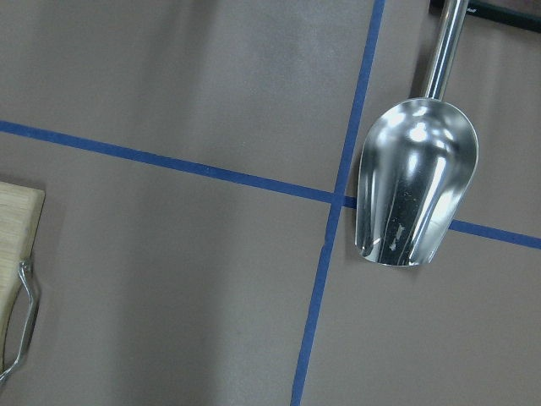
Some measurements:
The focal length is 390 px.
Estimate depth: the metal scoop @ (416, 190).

331mm

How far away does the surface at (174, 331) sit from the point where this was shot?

351mm

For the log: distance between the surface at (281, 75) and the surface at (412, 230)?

183mm

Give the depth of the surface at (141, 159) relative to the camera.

355mm

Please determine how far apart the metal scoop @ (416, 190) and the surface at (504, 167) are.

106mm

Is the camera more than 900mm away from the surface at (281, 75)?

nope

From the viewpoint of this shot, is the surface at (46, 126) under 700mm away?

yep

